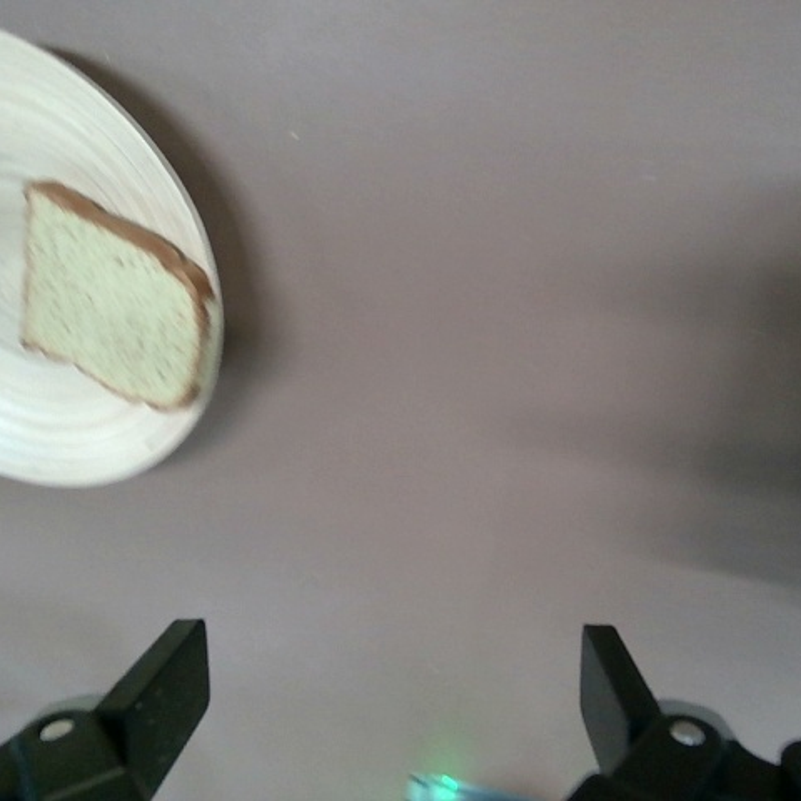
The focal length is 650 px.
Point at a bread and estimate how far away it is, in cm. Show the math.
Pixel: (117, 307)
Edges: (26, 257), (212, 352)
Apparent size = sqrt((212 - 26)^2 + (352 - 257)^2) = 209 px
Actual size ≈ 13.9 cm
Distance from the camera = focal length * actual size / apparent size = 650 * 13.9 / 209 = 43.2 cm
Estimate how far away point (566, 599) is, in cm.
49.8
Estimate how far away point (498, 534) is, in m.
0.481
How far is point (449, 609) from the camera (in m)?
0.516
